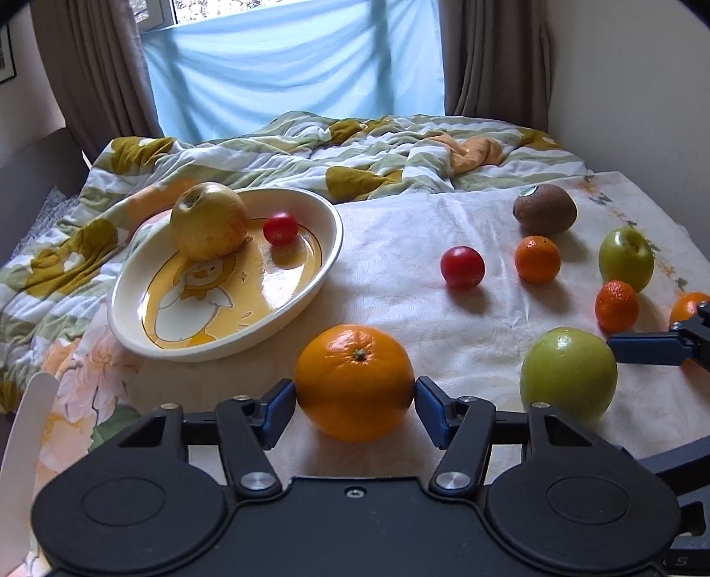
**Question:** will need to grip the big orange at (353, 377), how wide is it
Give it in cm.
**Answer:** For the big orange at (353, 377), the width is 5.1 cm.

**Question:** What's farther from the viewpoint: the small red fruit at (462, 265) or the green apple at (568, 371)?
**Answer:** Ranking the small red fruit at (462, 265) and the green apple at (568, 371) by depth, the farther comes out as the small red fruit.

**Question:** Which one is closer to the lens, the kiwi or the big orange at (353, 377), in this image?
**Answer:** The nearer to the camera, of the kiwi and the big orange at (353, 377), is the big orange.

